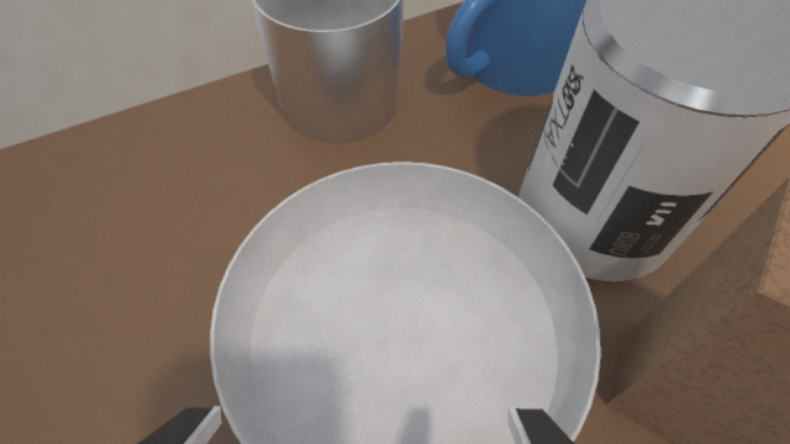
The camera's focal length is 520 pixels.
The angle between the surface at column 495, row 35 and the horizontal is 90°.
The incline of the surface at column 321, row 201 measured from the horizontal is 74°.
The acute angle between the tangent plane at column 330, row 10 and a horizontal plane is 89°.
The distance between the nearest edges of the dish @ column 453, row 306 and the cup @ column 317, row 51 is 40 mm.
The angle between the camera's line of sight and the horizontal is 56°.
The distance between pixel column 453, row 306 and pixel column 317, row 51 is 126 mm.
